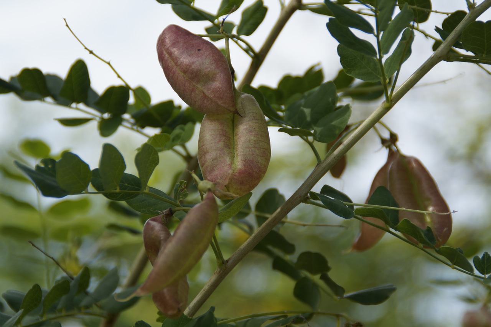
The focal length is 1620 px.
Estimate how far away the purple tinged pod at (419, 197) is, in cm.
79.1
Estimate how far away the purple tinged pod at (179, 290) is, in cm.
70.9
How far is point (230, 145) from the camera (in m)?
0.724
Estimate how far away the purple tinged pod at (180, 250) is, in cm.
68.5
